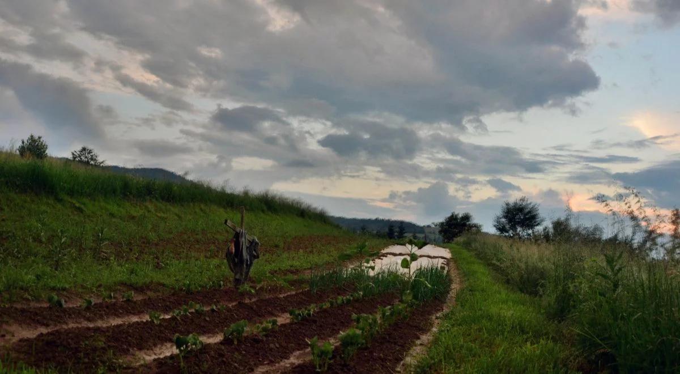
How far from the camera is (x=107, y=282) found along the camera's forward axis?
8.92 metres

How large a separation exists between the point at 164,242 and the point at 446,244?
22.5 meters

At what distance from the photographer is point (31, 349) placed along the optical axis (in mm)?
5293

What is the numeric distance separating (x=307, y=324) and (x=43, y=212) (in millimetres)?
10188

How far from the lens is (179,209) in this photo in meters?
20.2

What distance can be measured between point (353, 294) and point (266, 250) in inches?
324

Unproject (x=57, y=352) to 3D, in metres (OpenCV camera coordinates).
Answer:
(-2.82, 1.65, 5.21)

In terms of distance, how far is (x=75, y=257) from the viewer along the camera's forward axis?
1114cm

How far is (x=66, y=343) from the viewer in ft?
17.5

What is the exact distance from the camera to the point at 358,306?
29.5 feet

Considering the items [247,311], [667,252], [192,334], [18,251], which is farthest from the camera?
[18,251]

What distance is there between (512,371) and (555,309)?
3.49 m

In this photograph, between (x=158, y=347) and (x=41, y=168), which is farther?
(x=41, y=168)

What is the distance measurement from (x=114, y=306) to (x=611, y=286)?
22.5ft

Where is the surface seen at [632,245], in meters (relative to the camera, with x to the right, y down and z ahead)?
(4.47, 0.90, 7.99)

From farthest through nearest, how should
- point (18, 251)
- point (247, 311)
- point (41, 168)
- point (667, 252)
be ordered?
point (41, 168) > point (18, 251) > point (247, 311) > point (667, 252)

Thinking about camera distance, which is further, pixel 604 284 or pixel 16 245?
pixel 16 245

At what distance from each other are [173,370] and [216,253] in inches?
383

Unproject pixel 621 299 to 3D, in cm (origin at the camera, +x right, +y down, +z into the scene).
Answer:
(334, 133, 620)

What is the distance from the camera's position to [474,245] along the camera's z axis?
28.2 metres

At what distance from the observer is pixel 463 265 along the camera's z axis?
17.6m

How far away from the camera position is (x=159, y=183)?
68.3 feet

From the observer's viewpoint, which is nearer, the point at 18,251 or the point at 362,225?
the point at 18,251
